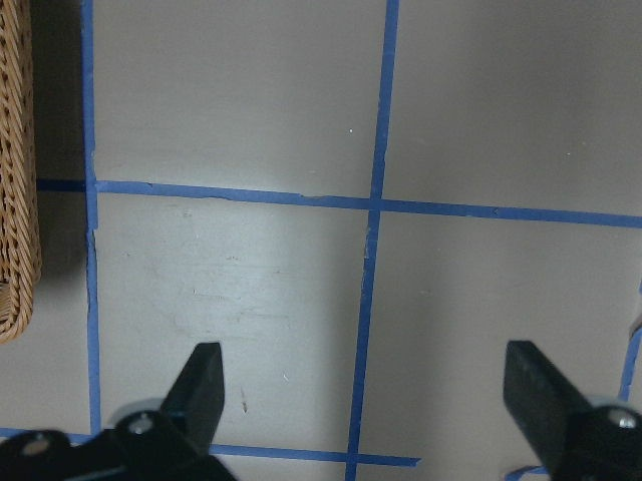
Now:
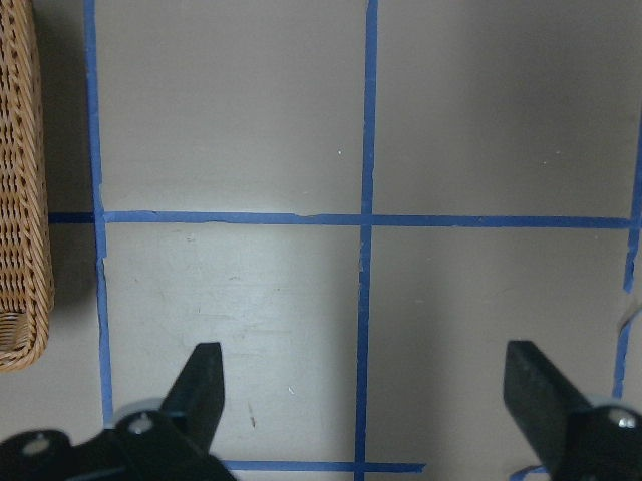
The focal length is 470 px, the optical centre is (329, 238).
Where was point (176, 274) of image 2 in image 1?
[170, 250]
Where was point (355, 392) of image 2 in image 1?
[352, 382]
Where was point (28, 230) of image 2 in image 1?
[13, 198]
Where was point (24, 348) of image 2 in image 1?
[6, 322]
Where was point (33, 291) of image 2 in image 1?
[17, 262]
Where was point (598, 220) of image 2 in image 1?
[618, 218]
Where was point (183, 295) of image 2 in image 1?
[177, 273]
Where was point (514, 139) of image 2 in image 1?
[537, 127]
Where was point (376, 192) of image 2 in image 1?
[387, 176]
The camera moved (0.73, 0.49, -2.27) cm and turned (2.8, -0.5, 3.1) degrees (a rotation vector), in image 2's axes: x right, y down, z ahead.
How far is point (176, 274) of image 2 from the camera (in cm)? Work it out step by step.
Same point in image 1: (170, 250)
Lens distortion: small
With the camera's turn undone = (170, 250) rotated by (-2.8, 0.5, -3.1) degrees = (176, 281)
Parallax in y = 281 − 274 = 7 px, too small to triangulate
Depth by eye ≈ 42.4 cm
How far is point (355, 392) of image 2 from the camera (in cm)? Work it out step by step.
Same point in image 1: (352, 382)
Lens distortion: small
With the camera's turn undone = (352, 382) rotated by (-2.8, 0.5, -3.1) degrees = (365, 406)
Parallax in y = 406 − 392 = 14 px
Pixels from centre = 406 − 238 = 168 px
Depth = (focal length × move down − pixels from centre × move ahead) ÷ parallax = (470 × 0.49 − 168 × (-2.27)) ÷ 14 = (230.3 − (-381.36)) ÷ 14 = 611.66 ÷ 14 = 43.7 cm
